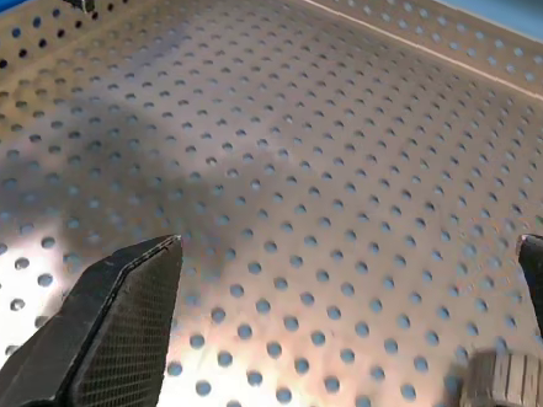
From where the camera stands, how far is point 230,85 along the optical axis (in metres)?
0.323

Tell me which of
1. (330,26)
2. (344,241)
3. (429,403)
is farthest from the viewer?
(330,26)

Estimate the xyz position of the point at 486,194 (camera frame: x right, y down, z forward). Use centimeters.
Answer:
(12.8, -0.5, 28.0)

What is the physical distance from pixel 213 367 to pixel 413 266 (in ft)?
0.362

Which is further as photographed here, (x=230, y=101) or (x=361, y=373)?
(x=230, y=101)

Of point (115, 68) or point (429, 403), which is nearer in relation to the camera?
point (429, 403)

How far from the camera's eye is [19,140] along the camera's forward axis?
0.903 ft

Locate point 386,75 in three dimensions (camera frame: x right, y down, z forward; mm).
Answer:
(84, -93, 348)

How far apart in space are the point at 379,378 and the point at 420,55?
0.845 ft

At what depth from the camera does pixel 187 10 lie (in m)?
0.376

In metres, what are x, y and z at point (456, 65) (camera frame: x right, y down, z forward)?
(0.143, -0.106, 0.365)

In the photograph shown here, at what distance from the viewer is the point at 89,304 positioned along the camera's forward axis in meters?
0.070

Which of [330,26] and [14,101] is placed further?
[330,26]

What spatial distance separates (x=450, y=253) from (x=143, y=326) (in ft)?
0.677

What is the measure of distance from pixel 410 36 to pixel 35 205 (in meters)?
0.293

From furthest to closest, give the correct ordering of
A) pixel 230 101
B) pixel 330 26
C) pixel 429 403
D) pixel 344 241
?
pixel 330 26
pixel 230 101
pixel 344 241
pixel 429 403

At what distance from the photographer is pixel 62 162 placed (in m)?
0.268

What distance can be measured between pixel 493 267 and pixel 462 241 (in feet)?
0.066

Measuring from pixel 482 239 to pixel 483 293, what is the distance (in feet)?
0.114

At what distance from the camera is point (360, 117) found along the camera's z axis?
0.315 meters

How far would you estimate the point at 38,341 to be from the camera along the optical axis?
6.5 centimetres

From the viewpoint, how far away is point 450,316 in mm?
228

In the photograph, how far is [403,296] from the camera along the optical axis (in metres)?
0.234
